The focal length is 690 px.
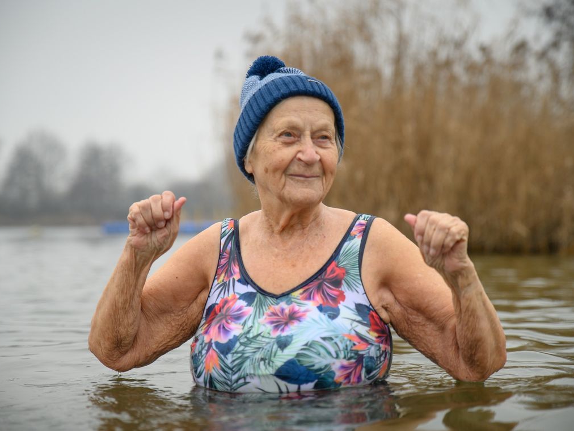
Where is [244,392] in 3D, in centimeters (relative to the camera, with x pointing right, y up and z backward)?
(-17, -71, -276)

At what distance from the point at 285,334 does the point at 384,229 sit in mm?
626

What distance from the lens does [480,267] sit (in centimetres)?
848

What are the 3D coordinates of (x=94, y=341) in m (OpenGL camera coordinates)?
(-0.84, -0.55, -3.01)

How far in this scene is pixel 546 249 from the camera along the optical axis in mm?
10575

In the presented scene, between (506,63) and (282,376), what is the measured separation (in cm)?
885

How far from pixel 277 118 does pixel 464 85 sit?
8.06m

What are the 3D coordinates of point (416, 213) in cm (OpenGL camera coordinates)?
(183, 2, -973)

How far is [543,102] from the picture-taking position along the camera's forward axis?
1036 centimetres

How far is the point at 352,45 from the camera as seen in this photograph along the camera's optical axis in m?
10.5

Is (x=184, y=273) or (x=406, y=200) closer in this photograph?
(x=184, y=273)

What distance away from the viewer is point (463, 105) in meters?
10.2

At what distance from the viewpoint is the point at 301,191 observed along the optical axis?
2.86m

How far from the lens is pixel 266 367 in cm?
269

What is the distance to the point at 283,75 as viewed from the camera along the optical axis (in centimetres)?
294

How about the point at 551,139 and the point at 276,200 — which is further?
the point at 551,139

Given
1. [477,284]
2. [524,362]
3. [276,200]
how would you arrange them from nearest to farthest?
1. [477,284]
2. [276,200]
3. [524,362]

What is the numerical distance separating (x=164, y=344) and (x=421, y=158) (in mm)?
7251

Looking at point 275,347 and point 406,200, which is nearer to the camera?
point 275,347

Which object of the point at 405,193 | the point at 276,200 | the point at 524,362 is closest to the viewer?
the point at 276,200

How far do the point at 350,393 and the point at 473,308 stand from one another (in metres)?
0.60

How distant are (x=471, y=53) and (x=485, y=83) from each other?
0.50 meters

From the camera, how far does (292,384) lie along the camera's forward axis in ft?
8.83
